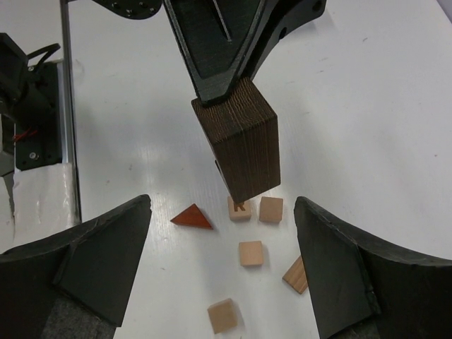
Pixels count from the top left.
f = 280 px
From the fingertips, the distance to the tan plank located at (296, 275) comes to 26.4 centimeters.
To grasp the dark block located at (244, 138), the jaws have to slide right.
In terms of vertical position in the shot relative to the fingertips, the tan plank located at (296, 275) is further down.
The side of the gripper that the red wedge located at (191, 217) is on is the left.
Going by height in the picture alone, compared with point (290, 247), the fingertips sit higher.
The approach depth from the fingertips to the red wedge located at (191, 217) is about 11.1 centimeters.
